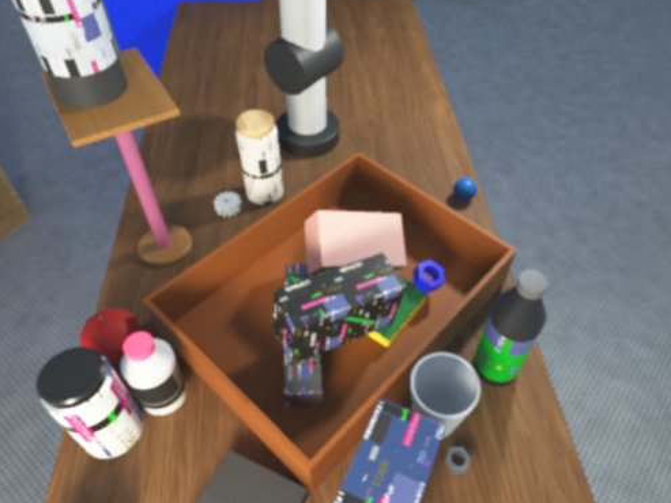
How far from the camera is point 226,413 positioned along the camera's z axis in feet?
2.21

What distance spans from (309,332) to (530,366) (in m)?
0.31

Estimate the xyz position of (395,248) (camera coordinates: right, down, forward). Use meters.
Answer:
(0.084, -0.005, 0.745)

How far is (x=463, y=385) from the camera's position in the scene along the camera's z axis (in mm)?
632

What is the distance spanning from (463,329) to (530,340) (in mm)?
148

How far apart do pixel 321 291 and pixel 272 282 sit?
0.18 metres

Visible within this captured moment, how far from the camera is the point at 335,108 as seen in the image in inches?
42.18

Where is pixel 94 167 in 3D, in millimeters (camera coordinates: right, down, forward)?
(-939, -329, 2155)

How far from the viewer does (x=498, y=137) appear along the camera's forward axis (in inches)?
89.43

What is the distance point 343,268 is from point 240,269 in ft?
0.67

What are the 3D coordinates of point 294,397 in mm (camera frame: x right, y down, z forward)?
(-47, 174, 654)

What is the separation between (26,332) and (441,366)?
1.49 m

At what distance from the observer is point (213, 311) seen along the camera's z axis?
764 mm

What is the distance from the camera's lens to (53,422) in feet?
4.96

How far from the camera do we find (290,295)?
0.63 m

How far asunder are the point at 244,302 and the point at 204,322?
59 millimetres

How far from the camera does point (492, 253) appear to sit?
770 mm

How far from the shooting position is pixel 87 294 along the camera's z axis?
1.77m
